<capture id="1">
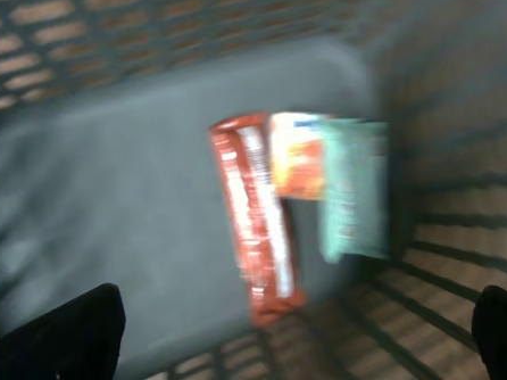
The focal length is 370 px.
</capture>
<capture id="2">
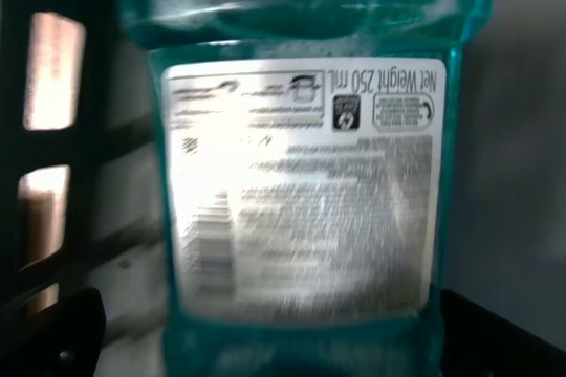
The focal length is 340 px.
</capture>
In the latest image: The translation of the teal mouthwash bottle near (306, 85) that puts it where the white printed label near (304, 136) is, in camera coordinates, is 0 cm to the left, 1 cm down and 0 cm forward.
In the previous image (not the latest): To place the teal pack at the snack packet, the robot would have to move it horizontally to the left in the image.
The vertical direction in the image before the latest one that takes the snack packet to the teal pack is up.
